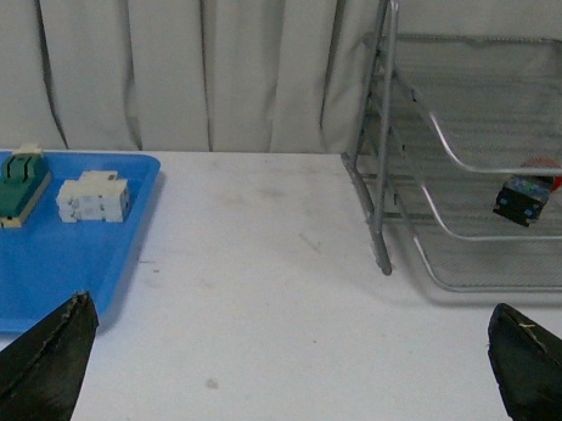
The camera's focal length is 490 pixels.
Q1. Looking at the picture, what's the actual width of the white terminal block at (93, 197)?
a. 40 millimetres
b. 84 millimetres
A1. b

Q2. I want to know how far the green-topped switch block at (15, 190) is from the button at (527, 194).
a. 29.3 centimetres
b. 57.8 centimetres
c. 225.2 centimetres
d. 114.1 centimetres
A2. b

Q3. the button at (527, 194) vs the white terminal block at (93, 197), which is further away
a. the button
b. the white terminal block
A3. b

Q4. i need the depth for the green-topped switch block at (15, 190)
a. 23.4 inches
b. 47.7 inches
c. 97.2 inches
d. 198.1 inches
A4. a

